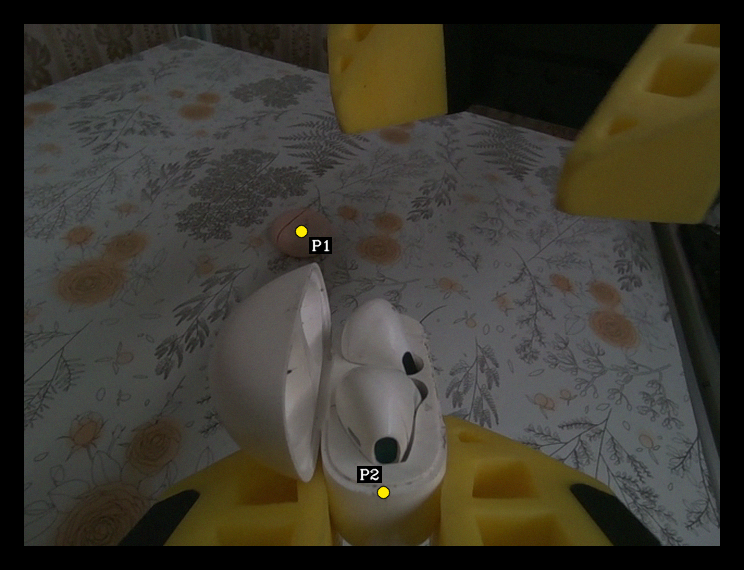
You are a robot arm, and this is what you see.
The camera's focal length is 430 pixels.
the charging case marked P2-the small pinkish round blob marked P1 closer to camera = The charging case
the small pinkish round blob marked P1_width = 4.9 cm
